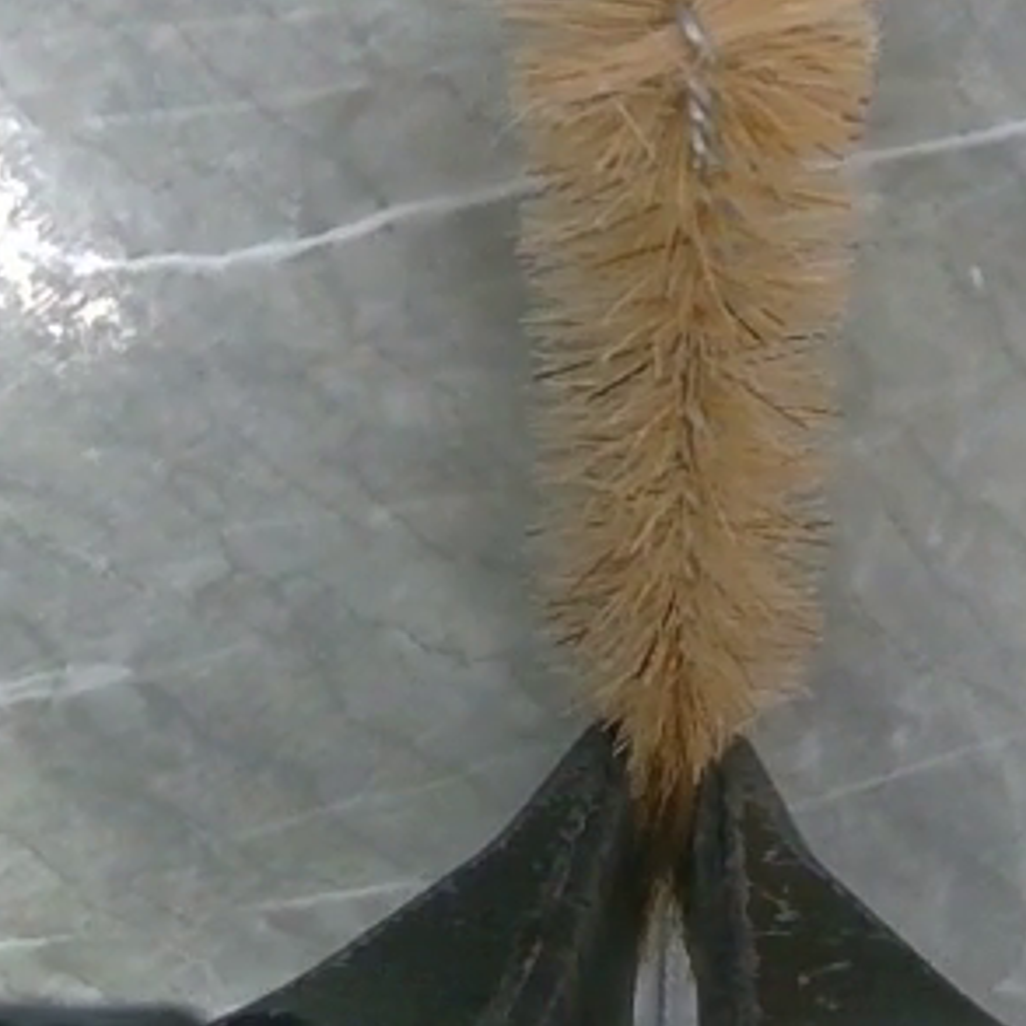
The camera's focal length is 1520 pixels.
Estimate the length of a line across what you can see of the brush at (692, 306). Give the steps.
True size ≈ 2.8 cm
Edge pixels: (535, 318), (842, 295)
Apparent size = √((842 - 535)² + (318 - 295)²) = 308 px
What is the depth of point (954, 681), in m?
0.159
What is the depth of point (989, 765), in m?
0.164
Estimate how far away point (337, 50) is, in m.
0.125
